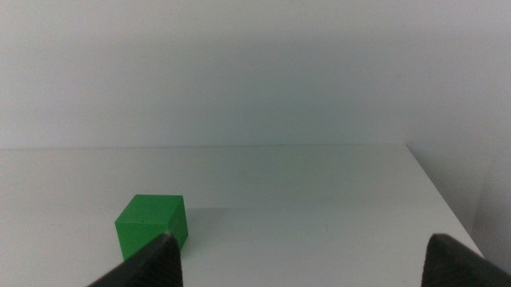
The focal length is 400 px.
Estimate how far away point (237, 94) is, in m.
0.620
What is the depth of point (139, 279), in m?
0.089
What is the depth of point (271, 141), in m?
0.659
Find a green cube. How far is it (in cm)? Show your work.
Position in the image: (151, 217)
Edges: (116, 230), (185, 216)
Size in pixels = √((185 - 116)² + (230 - 216)²) = 70 px
Real size ≈ 6.7 cm
Depth = focal length · real size / size in pixels = 400 · 6.7 / 70 = 38.3 cm
